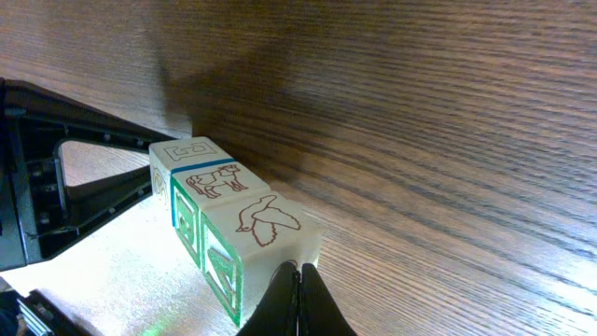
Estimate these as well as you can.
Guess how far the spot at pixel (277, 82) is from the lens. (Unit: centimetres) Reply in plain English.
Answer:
The range from the camera to the spot at pixel (277, 82) is 13.1 cm.
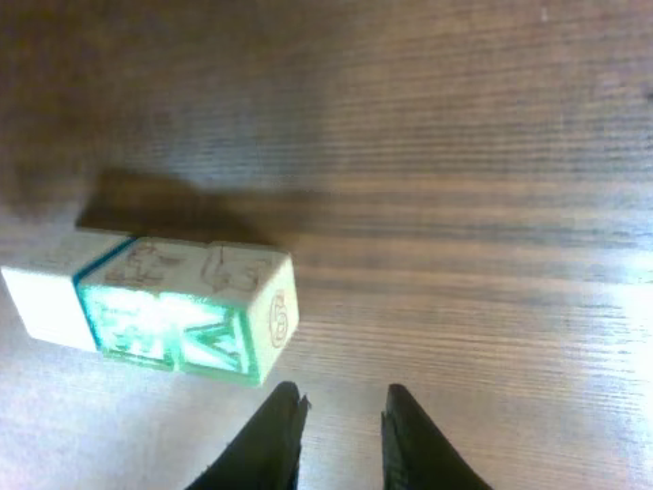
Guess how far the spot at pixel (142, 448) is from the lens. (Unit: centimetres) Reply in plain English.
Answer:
The range from the camera to the spot at pixel (142, 448) is 24.1 cm.
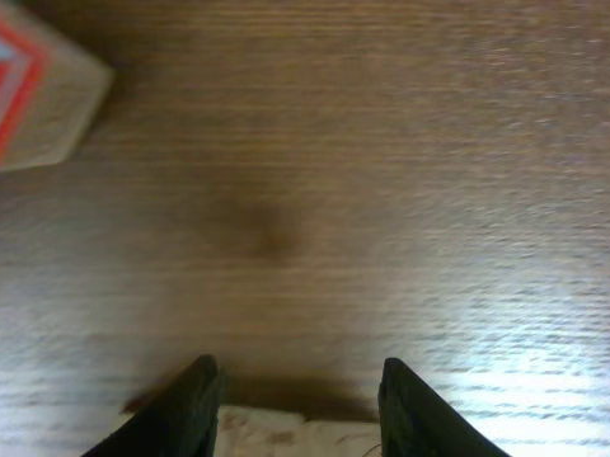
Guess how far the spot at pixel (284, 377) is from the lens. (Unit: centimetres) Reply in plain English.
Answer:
The range from the camera to the spot at pixel (284, 377) is 13.6 cm.
